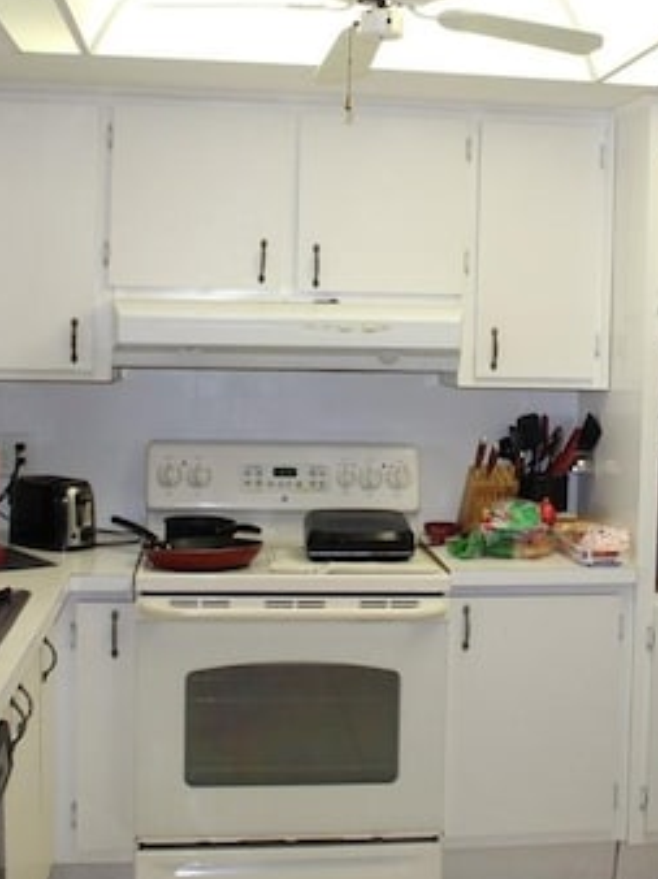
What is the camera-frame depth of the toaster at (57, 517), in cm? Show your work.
Edge pixels: (8, 514), (95, 514)
True span parallel to the image plane: about 23.0 cm
Span in the image = 95 - 8 = 87 px
Focal length: about 1320 px
Depth = focal length * true span / span in the image = 1320 * 23.0 / 87 = 349.0 cm
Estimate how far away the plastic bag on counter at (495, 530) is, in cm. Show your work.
Edge pixels: (446, 545), (556, 543)
True span parallel to the image plane: about 29.6 cm
Span in the image = sqrt((556 - 446)^2 + (545 - 543)^2) = 110 px
Depth = focal length * true span / span in the image = 1320 * 29.6 / 110 = 355.2 cm
